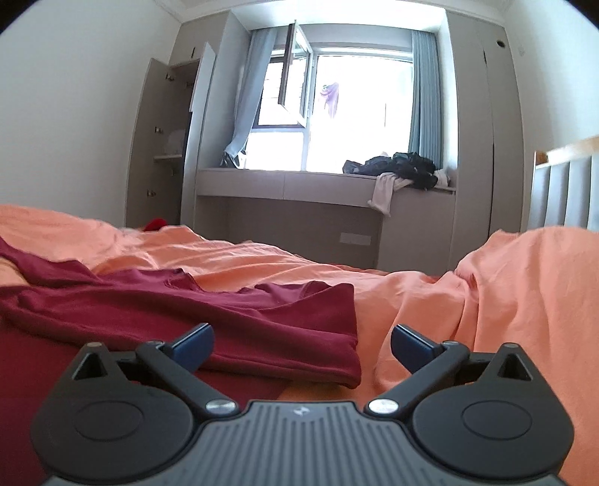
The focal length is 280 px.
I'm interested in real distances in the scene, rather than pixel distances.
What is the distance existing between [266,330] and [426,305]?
0.701 ft

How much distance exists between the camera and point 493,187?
4.916 ft

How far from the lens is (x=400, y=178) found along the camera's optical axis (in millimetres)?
1621

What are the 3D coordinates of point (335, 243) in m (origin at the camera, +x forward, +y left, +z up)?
(2.327, -0.257, 0.173)

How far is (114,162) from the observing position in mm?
1623

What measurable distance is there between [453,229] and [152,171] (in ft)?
7.78

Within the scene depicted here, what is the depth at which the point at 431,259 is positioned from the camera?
1686 millimetres

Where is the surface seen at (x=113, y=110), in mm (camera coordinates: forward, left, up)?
(1467, 1420, 1149)

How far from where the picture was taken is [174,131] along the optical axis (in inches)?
80.96

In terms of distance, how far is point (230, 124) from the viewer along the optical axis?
2.21 metres

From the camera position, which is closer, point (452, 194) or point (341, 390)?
point (341, 390)

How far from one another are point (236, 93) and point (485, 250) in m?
2.44

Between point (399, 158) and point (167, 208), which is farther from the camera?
point (167, 208)

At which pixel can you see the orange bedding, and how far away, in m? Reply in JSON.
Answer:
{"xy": [487, 299], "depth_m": 0.334}

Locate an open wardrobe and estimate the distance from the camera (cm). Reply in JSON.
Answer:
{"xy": [165, 142], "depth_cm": 207.0}

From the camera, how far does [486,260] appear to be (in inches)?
22.38

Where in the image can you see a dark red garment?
(232, 310)

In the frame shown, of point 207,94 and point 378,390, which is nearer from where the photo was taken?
point 378,390

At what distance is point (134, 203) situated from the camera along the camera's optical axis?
6.253 feet

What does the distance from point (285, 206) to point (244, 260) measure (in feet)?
5.85
